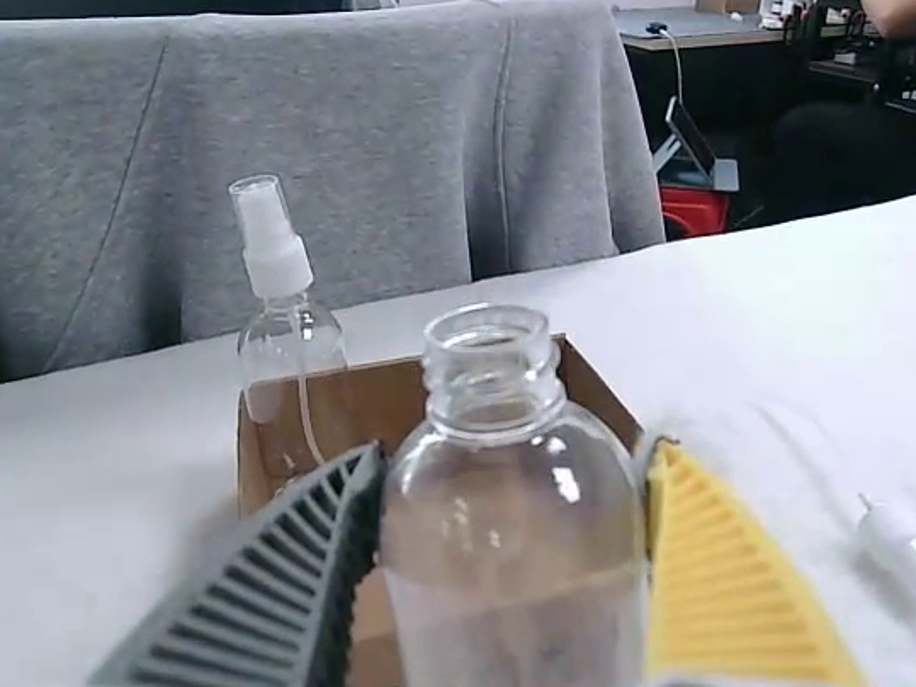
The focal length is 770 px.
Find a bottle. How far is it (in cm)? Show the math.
Location: (514, 565)
Opposite edges: (384, 507), (641, 507)
Apparent size = 641 - 384 = 257 px
True size ≈ 3.8 cm
Distance from the camera = focal length · true size / apparent size = 770 · 3.8 / 257 = 11.4 cm
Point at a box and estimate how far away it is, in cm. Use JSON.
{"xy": [386, 388], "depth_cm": 37.0}
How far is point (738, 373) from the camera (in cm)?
44.9
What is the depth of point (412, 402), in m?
0.379
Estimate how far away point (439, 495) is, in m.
0.109
